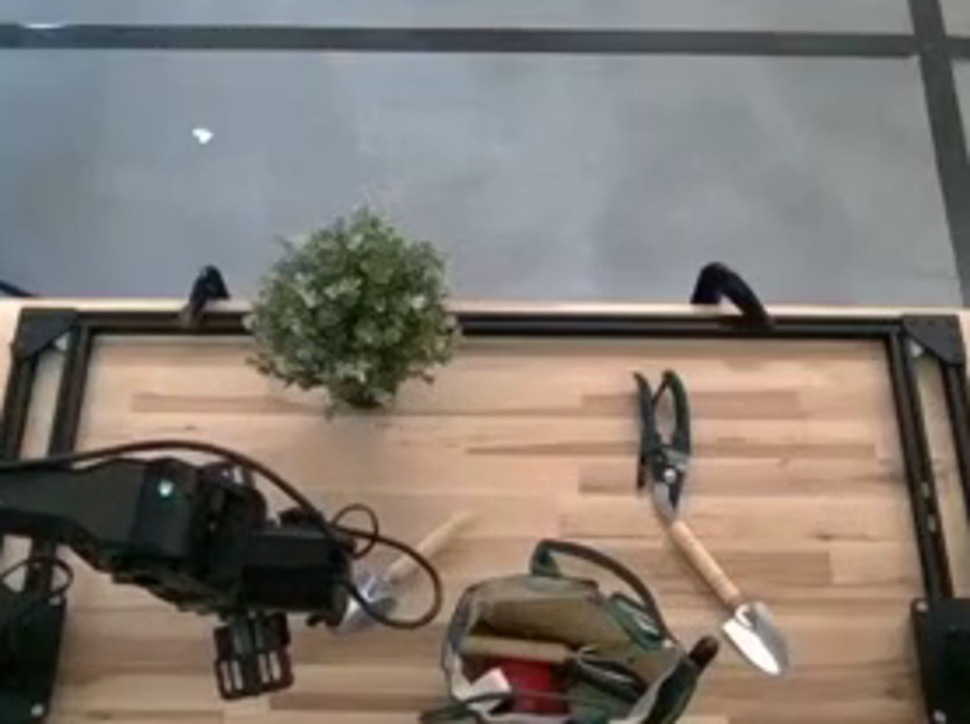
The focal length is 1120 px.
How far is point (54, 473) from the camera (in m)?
0.68
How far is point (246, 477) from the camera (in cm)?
86.0
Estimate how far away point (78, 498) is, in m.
0.67
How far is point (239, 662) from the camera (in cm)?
83.6
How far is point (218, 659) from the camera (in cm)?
83.7
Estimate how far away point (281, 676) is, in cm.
83.3
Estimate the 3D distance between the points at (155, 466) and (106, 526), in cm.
4.8
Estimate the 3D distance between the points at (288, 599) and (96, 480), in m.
0.14
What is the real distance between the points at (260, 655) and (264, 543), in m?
0.14
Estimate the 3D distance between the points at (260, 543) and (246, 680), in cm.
15.3
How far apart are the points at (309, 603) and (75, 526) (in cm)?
15.6
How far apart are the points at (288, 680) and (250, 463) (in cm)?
17.0
